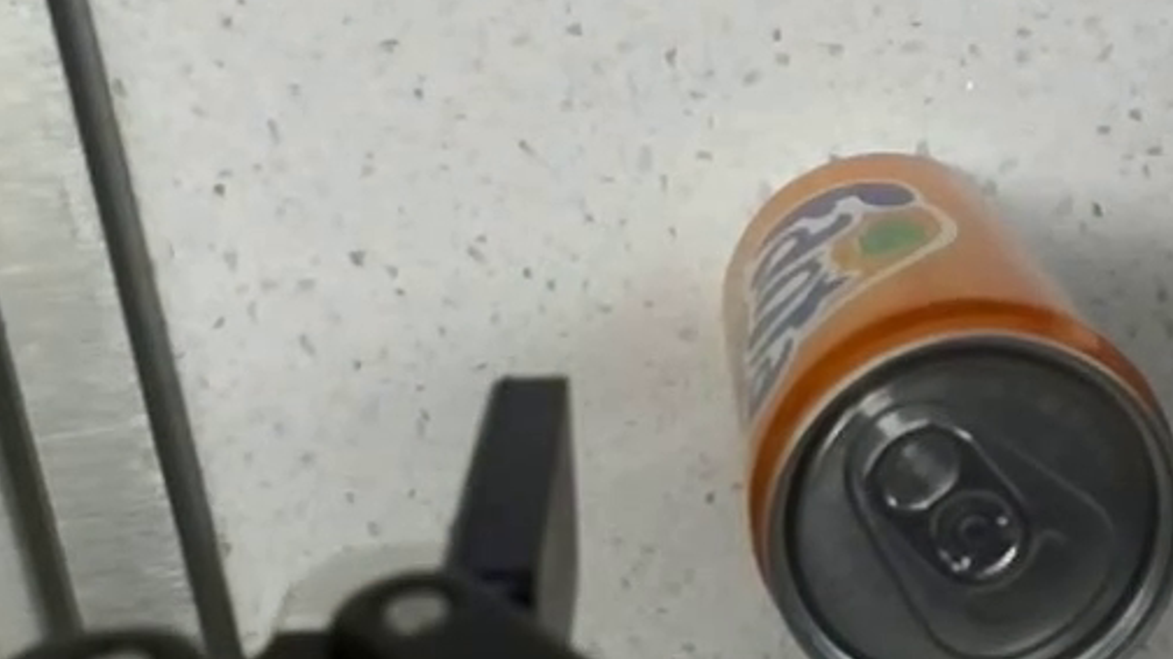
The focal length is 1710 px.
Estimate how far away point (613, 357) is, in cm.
32.2
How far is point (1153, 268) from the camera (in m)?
0.320
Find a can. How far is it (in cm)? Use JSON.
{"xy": [960, 441], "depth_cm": 21.9}
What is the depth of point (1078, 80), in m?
0.310
